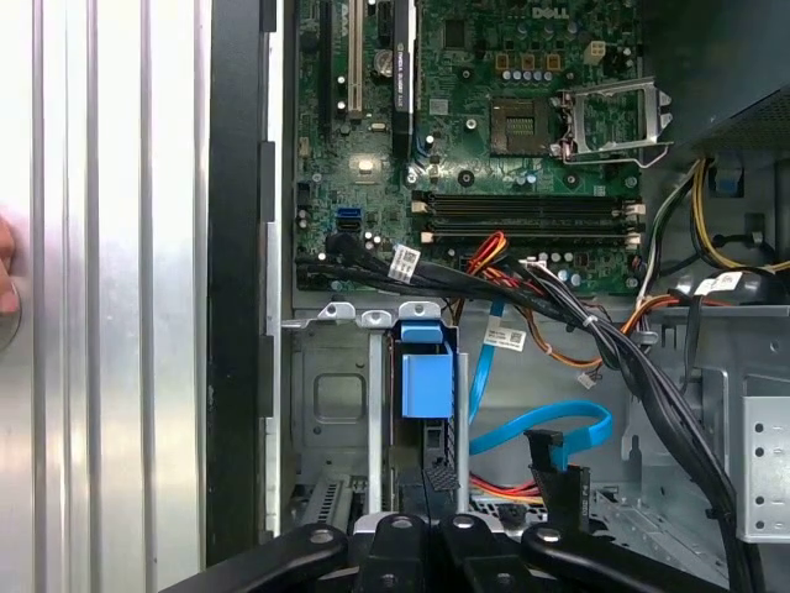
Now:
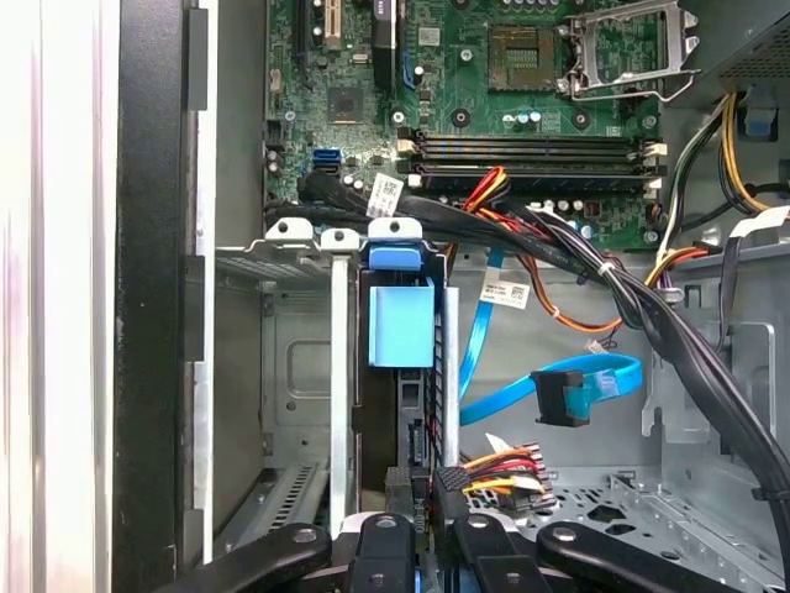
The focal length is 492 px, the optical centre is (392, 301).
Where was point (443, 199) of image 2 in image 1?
[452, 253]
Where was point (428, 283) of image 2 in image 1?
[447, 350]
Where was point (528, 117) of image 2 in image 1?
[525, 179]
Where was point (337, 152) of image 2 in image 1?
[358, 210]
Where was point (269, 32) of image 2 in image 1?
[298, 103]
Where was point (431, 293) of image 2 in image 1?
[450, 360]
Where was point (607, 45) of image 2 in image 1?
[594, 114]
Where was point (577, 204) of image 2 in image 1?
[567, 256]
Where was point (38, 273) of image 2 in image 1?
[94, 313]
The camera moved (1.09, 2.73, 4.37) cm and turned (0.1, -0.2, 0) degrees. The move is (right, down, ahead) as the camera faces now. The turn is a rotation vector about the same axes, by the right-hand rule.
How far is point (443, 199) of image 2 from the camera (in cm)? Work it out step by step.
Same point in image 1: (452, 253)
Lens distortion: small
Corrected for the turn = (452, 253) rotated by (-0.1, 0.2, 0) degrees = (454, 254)
Parallax in y = 254 - 199 = 55 px
Pixels from centre = 254 - 301 = -47 px
Depth = (focal length * move down - pixels from centre * move ahead) / parallax = (492 * 2.73 - (-47) * 4.37) / 55 = (1343.16 - (-205.39)) / 55 = 1548.55 / 55 = 28.2 cm
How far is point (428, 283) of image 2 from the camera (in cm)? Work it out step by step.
Same point in image 1: (447, 350)
Lens distortion: small
Corrected for the turn = (447, 350) rotated by (-0.1, 0.2, 0) degrees = (449, 351)
Parallax in y = 351 - 283 = 68 px
Pixels from centre = 351 - 301 = 50 px
Depth = (focal length * move down - pixels from centre * move ahead) / parallax = (492 * 2.73 - 50 * 4.37) / 68 = (1343.16 - 218.5) / 68 = 1124.66 / 68 = 16.5 cm
